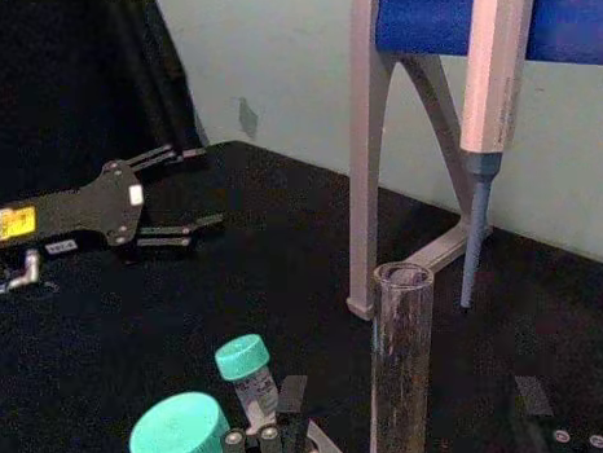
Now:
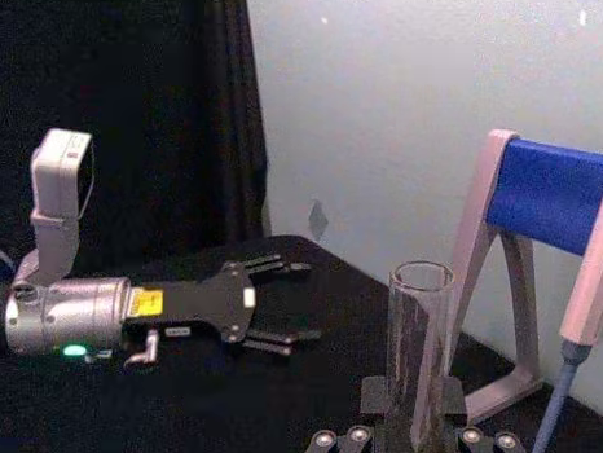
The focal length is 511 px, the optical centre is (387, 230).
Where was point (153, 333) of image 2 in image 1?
[32, 253]
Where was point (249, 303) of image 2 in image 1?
[136, 201]
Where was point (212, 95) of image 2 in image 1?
[99, 2]
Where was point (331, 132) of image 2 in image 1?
[232, 13]
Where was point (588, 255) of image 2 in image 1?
[473, 41]
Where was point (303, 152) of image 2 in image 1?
[212, 45]
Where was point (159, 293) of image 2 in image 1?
[31, 209]
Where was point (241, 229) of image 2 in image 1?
[176, 148]
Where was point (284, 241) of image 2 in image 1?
[218, 148]
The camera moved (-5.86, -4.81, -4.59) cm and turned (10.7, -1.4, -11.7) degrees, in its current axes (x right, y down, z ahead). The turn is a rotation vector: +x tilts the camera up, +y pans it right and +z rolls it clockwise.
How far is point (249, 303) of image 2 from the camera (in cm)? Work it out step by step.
Same point in image 1: (136, 201)
Lens distortion: small
Corrected for the turn = (136, 201) rotated by (-10.7, 1.4, 11.7) degrees = (153, 247)
Parallax in x = 153 − 249 = -96 px
Pixels from centre = 153 − 387 = -234 px
Depth = (focal length × move right − pixels from centre × move ahead) ÷ parallax = (511 × (-5.86) − (-234) × (-4.59)) ÷ (-96) = (-2994.46 − 1074.06) ÷ (-96) = -4068.52 ÷ (-96) = 42.4 cm
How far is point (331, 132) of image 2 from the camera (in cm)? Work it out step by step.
Same point in image 1: (232, 13)
Lens distortion: small
Corrected for the turn = (232, 13) rotated by (-10.7, 1.4, 11.7) degrees = (289, 96)
Parallax in x = 289 − 331 = -42 px
Pixels from centre = 289 − 387 = -98 px
Depth = (focal length × move right − pixels from centre × move ahead) ÷ parallax = (511 × (-5.86) − (-98) × (-4.59)) ÷ (-42) = (-2994.46 − 449.82) ÷ (-42) = -3444.28 ÷ (-42) = 82.0 cm
